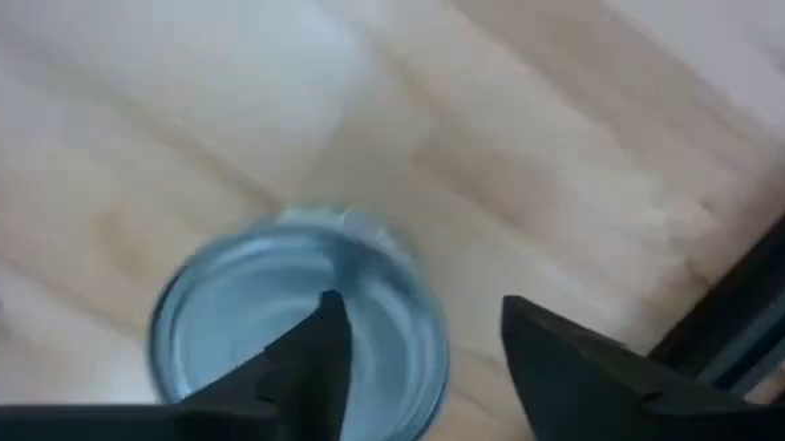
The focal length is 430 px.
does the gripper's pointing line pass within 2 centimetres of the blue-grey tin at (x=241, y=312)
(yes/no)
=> No
